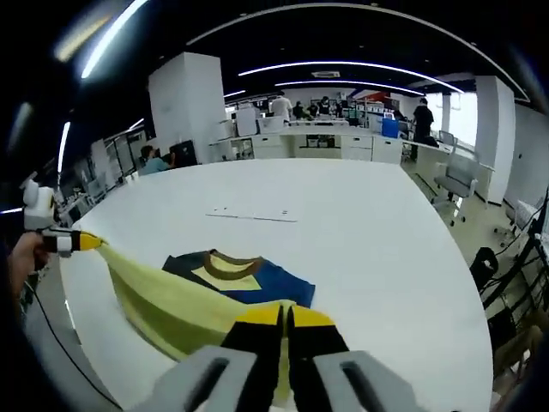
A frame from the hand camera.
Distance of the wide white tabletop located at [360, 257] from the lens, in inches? roughly 13 inches
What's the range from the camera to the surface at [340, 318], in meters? roughly 0.24 meters
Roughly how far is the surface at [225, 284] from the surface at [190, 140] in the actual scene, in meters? roughly 2.60 meters
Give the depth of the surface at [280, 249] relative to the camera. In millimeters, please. roughly 385 millimeters
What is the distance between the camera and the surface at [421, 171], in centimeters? roughly 239 centimeters
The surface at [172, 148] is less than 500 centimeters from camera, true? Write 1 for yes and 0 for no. 1
